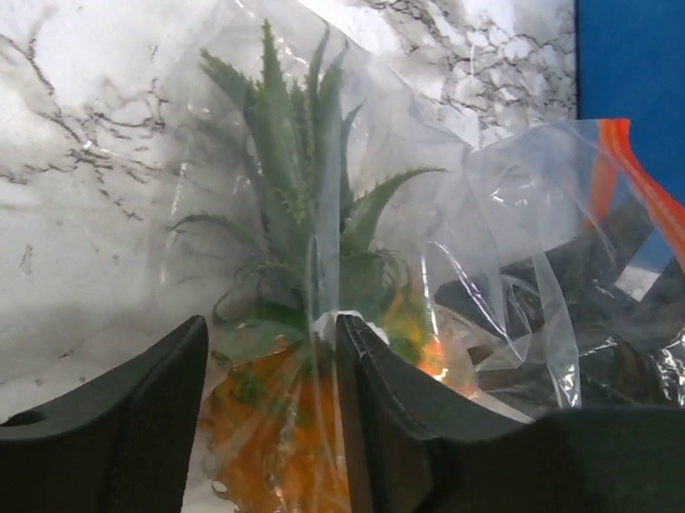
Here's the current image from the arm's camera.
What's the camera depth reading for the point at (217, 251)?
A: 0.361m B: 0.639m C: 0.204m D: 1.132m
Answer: C
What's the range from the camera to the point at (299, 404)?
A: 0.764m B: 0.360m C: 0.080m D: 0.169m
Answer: D
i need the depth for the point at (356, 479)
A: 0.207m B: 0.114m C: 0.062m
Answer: B
